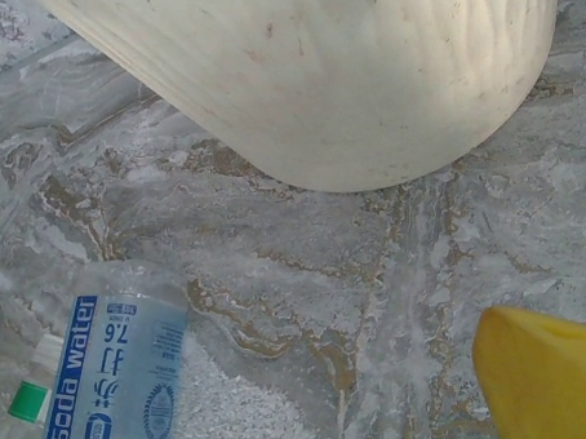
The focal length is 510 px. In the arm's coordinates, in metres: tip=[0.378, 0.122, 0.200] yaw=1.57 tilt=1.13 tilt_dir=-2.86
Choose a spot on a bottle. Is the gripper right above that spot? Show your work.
Bottle: at (101, 400)
Spot straight below the gripper: (441, 425)
Gap right in the picture: about -0.146 m
Gap up in the picture: about 0.016 m
Picture right, in the arm's axes = (cos(yaw), sin(yaw)) = (cos(1.57), sin(1.57)) = (0.001, 1.000)
Picture up, in the arm's axes = (-sin(yaw), cos(yaw)) = (-1.000, 0.001)
Move = gap right * picture right + gap up * picture up = -0.146 * (0.001, 1.000) + 0.016 * (-1.000, 0.001) = (-0.016, -0.146) m
Goal = tip + move = (0.378, 0.122) + (-0.016, -0.146) = (0.362, -0.024) m
Distance to move = sqrt((-0.016)^2 + (-0.146)^2) = 0.147 m
Lined up (within 0.02 m)? 0.147 >= 0.02, so no
